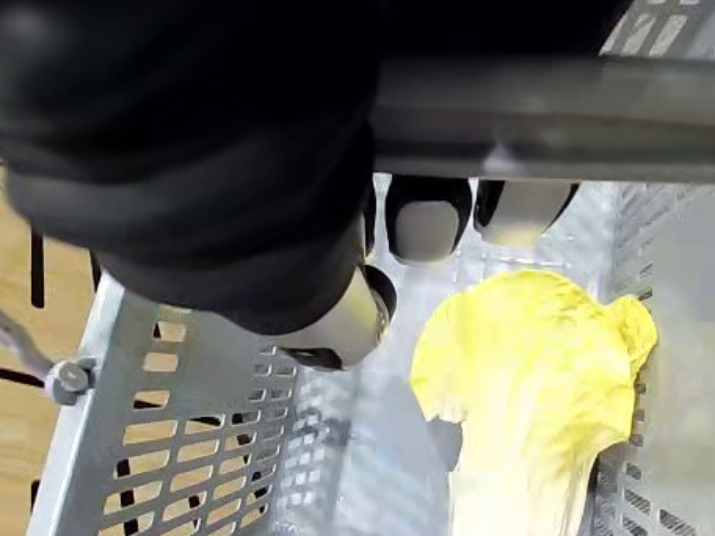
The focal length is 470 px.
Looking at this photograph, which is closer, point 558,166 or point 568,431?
point 558,166

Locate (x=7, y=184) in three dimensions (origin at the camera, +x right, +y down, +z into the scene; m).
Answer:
(-0.045, -0.011, 0.059)

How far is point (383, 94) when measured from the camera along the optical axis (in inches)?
2.42

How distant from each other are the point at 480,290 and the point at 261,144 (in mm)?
226

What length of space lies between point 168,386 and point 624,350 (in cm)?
22.6

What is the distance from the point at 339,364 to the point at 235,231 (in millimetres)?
61

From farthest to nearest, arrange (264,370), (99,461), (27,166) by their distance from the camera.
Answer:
(264,370) > (99,461) > (27,166)

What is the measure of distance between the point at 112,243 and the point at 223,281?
0.01 metres

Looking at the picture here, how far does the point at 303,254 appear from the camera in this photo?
6.5cm

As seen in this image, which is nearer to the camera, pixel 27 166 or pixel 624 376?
pixel 27 166

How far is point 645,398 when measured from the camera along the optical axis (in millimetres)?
244

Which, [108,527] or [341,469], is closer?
[108,527]

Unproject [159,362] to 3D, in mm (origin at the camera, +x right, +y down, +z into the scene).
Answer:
(-108, 52, 254)

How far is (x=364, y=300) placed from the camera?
0.303 ft

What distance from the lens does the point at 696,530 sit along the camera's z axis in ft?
0.72

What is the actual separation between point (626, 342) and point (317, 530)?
0.798 ft

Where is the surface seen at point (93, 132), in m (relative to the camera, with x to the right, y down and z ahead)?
(-0.025, -0.013, 0.045)

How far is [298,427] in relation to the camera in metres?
0.35

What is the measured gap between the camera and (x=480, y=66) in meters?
0.06

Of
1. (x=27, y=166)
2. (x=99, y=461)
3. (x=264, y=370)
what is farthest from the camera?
(x=264, y=370)

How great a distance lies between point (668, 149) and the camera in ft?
0.21

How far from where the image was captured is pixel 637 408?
24.9 centimetres

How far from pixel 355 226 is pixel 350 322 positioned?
0.092 ft
